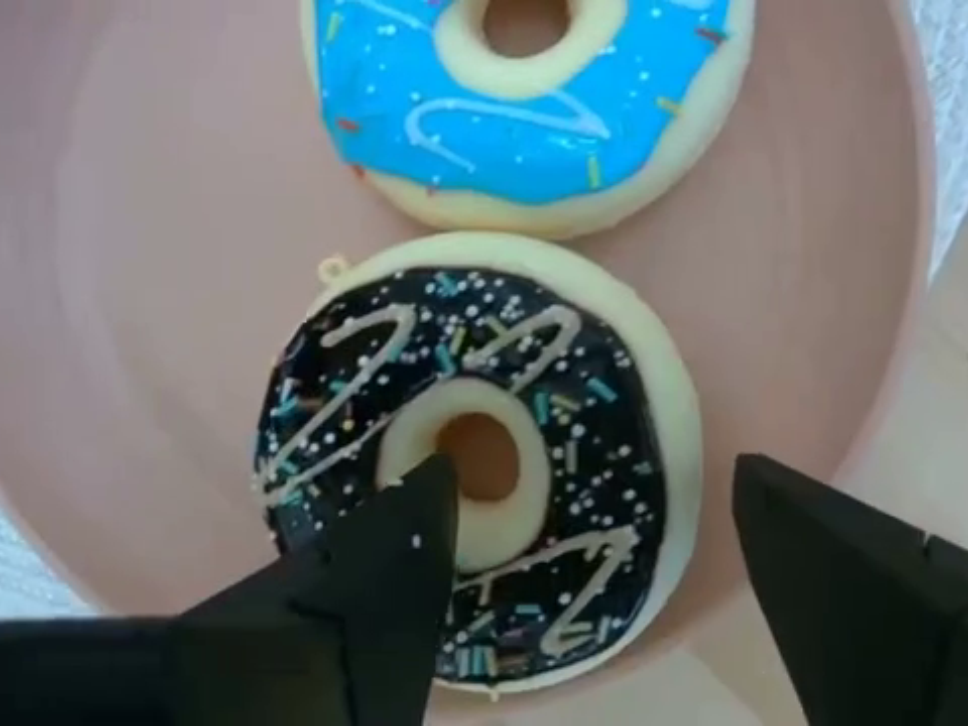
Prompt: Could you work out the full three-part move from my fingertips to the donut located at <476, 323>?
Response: You'd move 1.9 centimetres left, 2.6 centimetres up and 0.2 centimetres forward.

